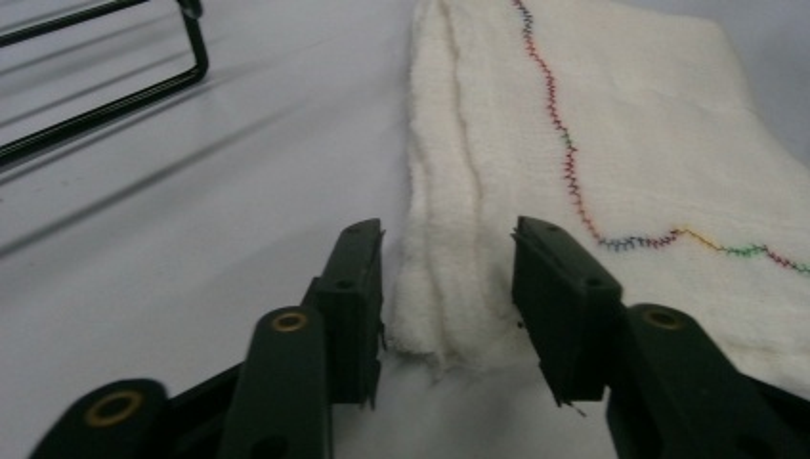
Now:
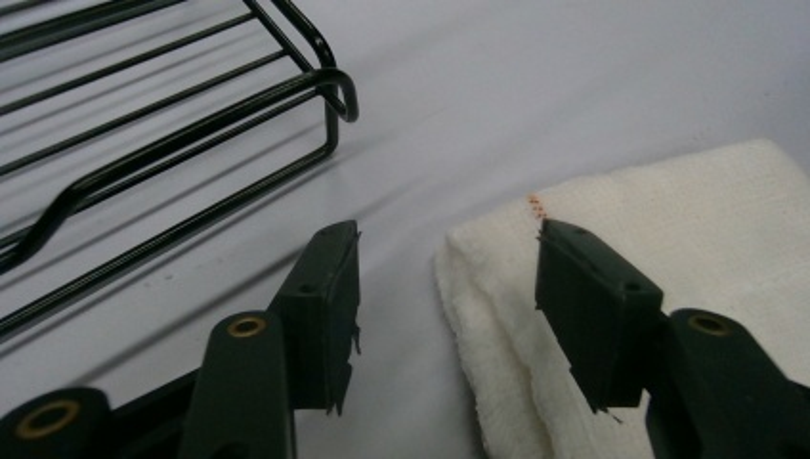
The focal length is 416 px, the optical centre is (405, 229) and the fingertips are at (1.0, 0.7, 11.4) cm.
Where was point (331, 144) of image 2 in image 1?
[201, 67]
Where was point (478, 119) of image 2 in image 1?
[367, 48]
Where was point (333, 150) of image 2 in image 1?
[204, 73]
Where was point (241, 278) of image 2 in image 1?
[90, 201]
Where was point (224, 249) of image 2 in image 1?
[70, 172]
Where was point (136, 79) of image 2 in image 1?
out of view
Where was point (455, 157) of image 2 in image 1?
[341, 84]
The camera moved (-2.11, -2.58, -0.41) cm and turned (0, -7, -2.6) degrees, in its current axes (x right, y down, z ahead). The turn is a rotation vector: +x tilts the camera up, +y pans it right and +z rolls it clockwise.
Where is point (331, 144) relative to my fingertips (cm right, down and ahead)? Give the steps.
In image 1: (201, 67)
Lens distortion: small
With the camera's turn undone = (201, 67) rotated by (0, 7, 2.6) degrees = (268, 67)
Parallax in y = 67 − 144 = -77 px
Pixels from centre = 67 − 229 = -162 px
Depth = (focal length × move down − pixels from centre × move ahead) ÷ parallax = (416 × (-2.58) − (-162) × (-0.41)) ÷ (-77) = (-1073.28 − 66.42) ÷ (-77) = -1139.7 ÷ (-77) = 14.8 cm
Right of the camera = (x − centre x) × depth ÷ focal length = (331 − 405) × 14.8 ÷ 416 = -2.6 cm
Down from the camera = (y − centre y) × depth ÷ focal length = (144 − 229) × 14.8 ÷ 416 = -3.0 cm
Offset = (right, down, depth) − fingertips = (-2.6, -3.0, 14.8) − (1.0, 0.7, 11.4) = (-3.6, -3.7, 3.4) cm
Between the fingers? no
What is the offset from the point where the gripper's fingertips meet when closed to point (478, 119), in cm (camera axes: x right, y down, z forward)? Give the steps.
In image 1: (367, 48)
Lens distortion: small
With the camera's turn undone = (367, 48) rotated by (0, 7, 2.6) degrees = (426, 48)
Parallax in y = 48 − 119 = -71 px
Pixels from centre = 48 − 229 = -181 px
Depth = (focal length × move down − pixels from centre × move ahead) ÷ parallax = (416 × (-2.58) − (-181) × (-0.41)) ÷ (-71) = (-1073.28 − 74.21) ÷ (-71) = -1147.49 ÷ (-71) = 16.2 cm
Right of the camera = (x − centre x) × depth ÷ focal length = (478 − 405) × 16.2 ÷ 416 = 2.8 cm
Down from the camera = (y − centre y) × depth ÷ focal length = (119 − 229) × 16.2 ÷ 416 = -4.3 cm
Offset = (right, down, depth) − fingertips = (2.8, -4.3, 16.2) − (1.0, 0.7, 11.4) = (1.8, -5.0, 4.8) cm
Between the fingers? no
